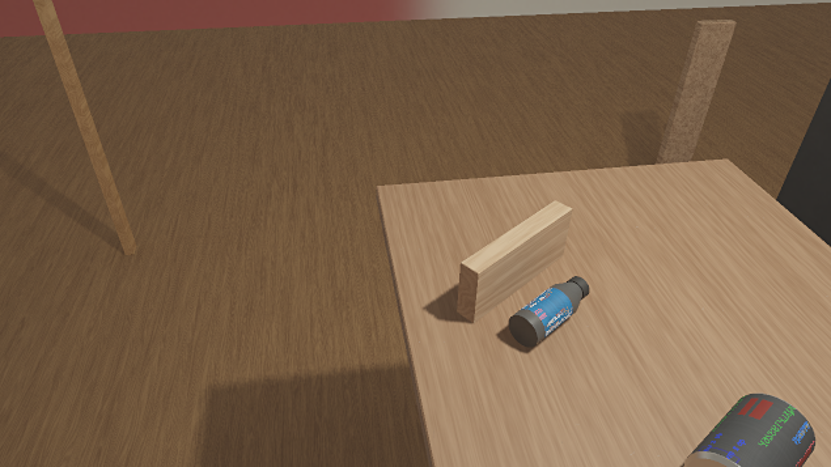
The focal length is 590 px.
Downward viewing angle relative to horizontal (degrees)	37
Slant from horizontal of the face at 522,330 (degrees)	90
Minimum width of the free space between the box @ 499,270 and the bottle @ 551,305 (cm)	4.0
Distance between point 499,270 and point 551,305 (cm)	7.6
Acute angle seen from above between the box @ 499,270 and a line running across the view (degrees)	45
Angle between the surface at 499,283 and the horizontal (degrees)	90
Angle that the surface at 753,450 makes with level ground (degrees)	3
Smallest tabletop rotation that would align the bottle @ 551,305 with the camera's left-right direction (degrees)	43
